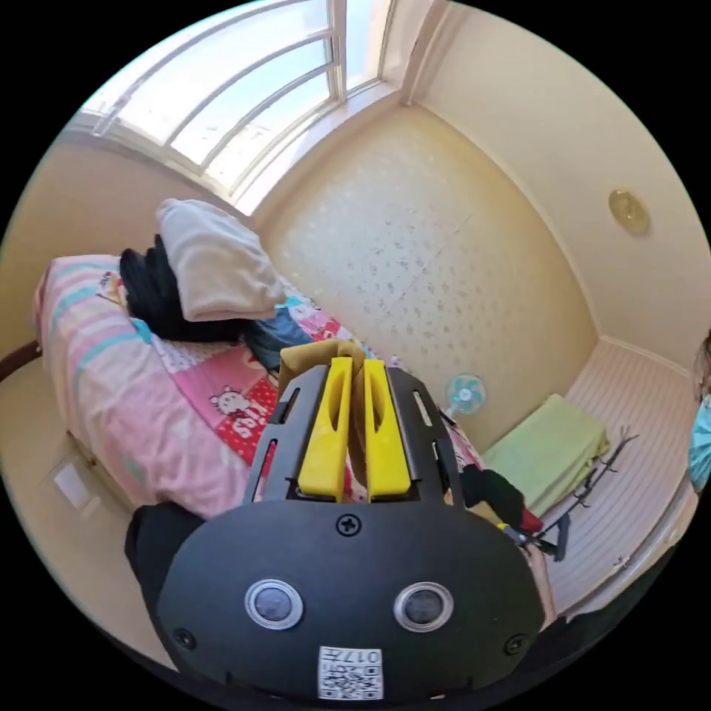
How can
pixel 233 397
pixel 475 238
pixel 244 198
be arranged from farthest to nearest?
pixel 475 238 → pixel 244 198 → pixel 233 397

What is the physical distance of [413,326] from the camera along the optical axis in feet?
7.012

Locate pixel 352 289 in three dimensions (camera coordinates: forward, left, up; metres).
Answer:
(2.057, 0.073, 0.740)

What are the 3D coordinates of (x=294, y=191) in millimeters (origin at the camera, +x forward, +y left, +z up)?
(1680, 673, 1774)

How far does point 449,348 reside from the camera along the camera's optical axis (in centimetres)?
218.2

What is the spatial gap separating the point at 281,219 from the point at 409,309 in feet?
5.507

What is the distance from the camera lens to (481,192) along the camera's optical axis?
161.1 cm

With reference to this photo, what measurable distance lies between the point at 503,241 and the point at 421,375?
1.828 metres

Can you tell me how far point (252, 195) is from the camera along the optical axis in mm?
1407

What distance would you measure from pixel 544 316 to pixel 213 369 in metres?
3.133

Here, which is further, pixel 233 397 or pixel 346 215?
pixel 346 215

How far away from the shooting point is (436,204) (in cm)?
172.4

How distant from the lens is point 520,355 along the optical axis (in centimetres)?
212.9

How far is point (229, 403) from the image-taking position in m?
0.480

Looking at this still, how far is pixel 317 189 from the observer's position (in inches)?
68.00

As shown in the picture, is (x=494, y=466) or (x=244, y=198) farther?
(x=494, y=466)

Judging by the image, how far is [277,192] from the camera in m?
1.515

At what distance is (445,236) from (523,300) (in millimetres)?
1185

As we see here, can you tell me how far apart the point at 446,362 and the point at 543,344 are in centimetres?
142.9

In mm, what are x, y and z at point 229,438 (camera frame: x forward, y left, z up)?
(395, 288, -168)

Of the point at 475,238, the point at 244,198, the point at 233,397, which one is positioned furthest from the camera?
the point at 475,238

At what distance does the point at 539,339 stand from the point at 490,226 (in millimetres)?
1494
